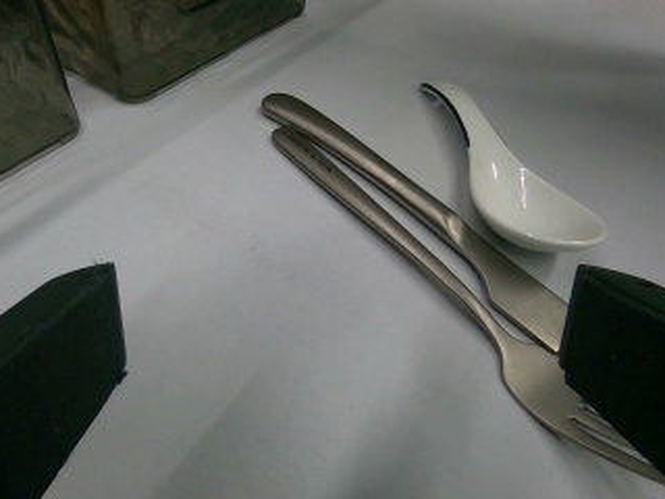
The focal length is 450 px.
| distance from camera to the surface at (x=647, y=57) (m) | 0.32 |
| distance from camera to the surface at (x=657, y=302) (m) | 0.07 |
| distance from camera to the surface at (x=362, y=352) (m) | 0.14 |
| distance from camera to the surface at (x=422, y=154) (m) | 0.21 |
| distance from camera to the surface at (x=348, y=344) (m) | 0.14 |
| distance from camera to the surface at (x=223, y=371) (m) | 0.13 |
